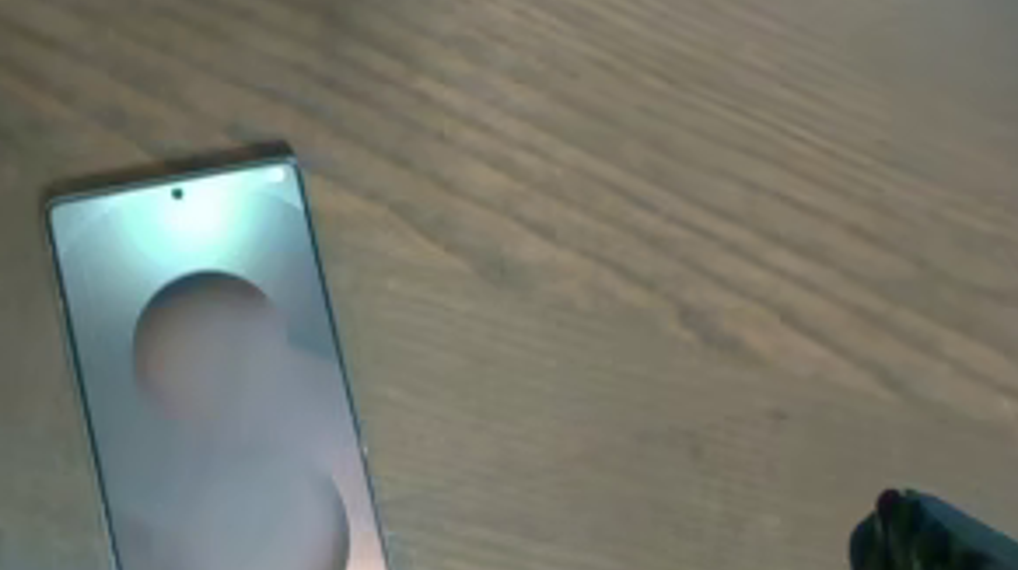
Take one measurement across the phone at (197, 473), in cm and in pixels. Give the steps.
Actual span ≈ 7.4 cm
Endpoints: (104, 492), (361, 441)
Apparent span = √((361 − 104)² + (492 − 441)²) = 262 px
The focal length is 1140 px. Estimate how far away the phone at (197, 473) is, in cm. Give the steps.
Depth = focal length × actual span / apparent span = 1140 × 7.4 / 262 = 32.2 cm
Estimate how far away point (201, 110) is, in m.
0.347
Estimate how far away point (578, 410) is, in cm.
37.3
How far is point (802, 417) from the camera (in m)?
0.405
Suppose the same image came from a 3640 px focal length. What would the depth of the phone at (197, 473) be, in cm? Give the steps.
Depth = focal length × actual span / apparent span = 3640 × 7.4 / 262 = 102.8 cm
